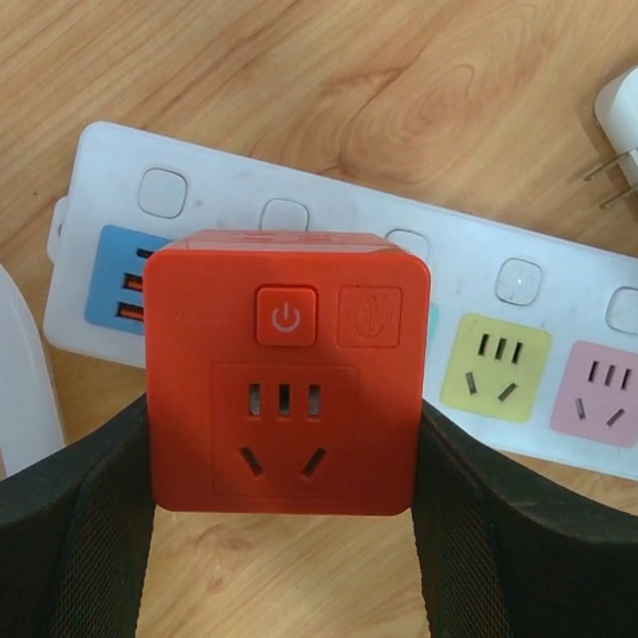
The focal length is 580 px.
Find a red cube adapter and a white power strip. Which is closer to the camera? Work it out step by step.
Red cube adapter: at (289, 311), depth ≈ 11.4 cm
White power strip: at (625, 368), depth ≈ 20.2 cm
Depths: 11.4 < 20.2
Closer to the camera: red cube adapter
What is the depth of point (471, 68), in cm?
21.8
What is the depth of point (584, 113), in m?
0.221
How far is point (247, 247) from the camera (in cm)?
11.9
